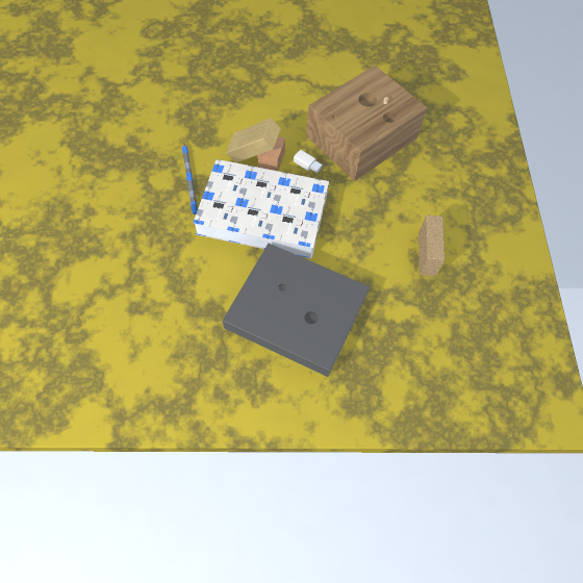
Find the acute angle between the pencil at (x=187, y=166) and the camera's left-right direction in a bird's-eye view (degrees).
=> Approximately 78 deg
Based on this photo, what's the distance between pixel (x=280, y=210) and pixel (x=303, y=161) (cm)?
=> Approximately 11.2 cm
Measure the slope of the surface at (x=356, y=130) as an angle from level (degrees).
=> Approximately 0 deg
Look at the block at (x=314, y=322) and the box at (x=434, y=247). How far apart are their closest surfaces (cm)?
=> Approximately 8.6 cm
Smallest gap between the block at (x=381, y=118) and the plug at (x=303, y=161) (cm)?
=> Approximately 2.6 cm
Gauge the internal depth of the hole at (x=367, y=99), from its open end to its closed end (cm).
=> Approximately 1.4 cm
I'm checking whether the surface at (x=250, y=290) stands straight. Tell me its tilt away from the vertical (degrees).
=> Approximately 90 deg
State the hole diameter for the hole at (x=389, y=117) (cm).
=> Approximately 2.0 cm
